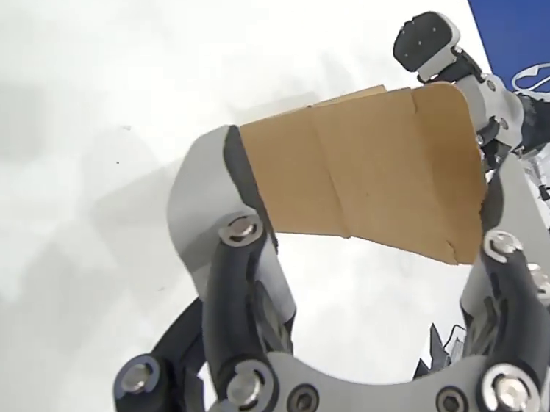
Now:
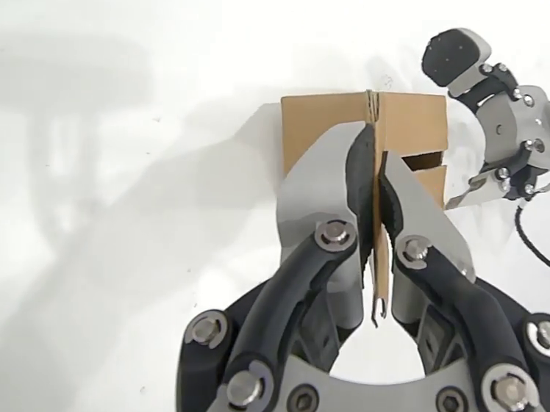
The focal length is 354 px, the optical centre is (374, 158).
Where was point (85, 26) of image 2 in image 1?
[52, 23]
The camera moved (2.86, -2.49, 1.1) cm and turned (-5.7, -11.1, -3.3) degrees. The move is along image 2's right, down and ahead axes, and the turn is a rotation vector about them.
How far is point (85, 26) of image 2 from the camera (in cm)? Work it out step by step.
Same point in image 1: (52, 23)
Lens distortion: too large to triangulate
Depth ≈ 17.9 cm
